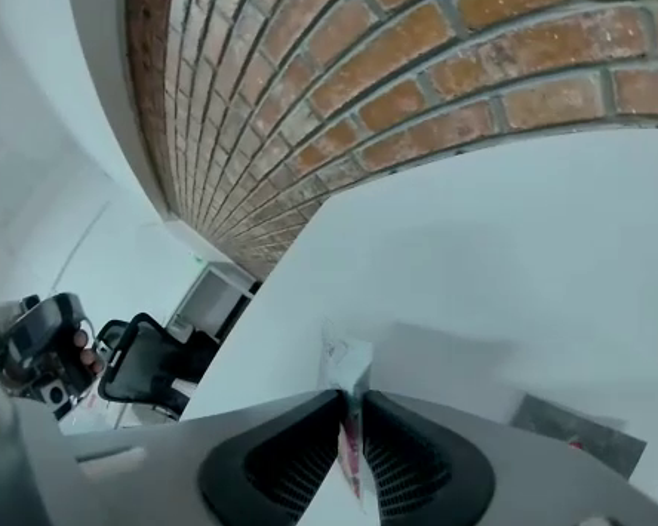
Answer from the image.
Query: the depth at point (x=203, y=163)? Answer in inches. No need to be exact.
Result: 30 in.
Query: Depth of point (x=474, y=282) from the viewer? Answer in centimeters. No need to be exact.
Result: 14 cm.
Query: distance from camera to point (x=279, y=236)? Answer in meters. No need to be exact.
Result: 0.96 m.
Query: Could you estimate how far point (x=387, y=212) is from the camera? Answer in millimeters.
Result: 283 mm.
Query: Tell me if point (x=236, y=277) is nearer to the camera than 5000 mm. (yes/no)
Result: Yes.
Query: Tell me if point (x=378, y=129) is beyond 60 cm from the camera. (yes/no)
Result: No.
